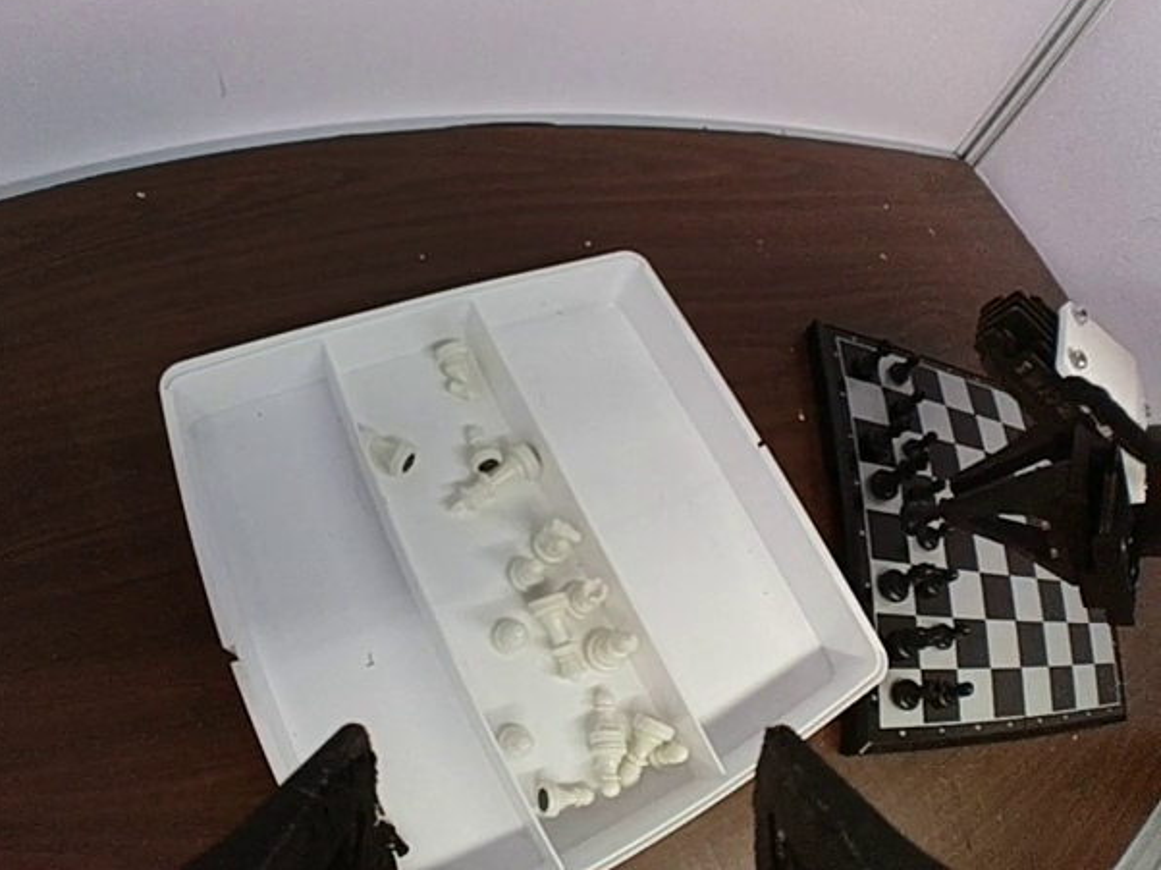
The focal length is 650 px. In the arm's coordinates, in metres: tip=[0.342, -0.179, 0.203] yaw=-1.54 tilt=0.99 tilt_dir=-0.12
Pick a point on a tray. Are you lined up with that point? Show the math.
Tray: at (660, 446)
Where the gripper would land, going straight down: (466, 774)
Gap right in the picture ~ 0.095 m
Gap up in the picture ~ 0.172 m
Picture right, in the arm's axes = (cos(yaw), sin(yaw)) = (cos(-1.54), sin(-1.54)) = (0.031, -1.000)
Picture up, in the arm's axes = (-sin(yaw), cos(yaw)) = (1.000, 0.031)
Move = gap right * picture right + gap up * picture up = 0.095 * (0.031, -1.000) + 0.172 * (1.000, 0.031) = (0.175, -0.090) m
New position = tip + move = (0.342, -0.179) + (0.175, -0.090) = (0.517, -0.269) m
Distance to move = sqrt(0.175**2 + (-0.090)**2) = 0.197 m
Lined up (within 0.02 m)? 0.197 >= 0.02, so no
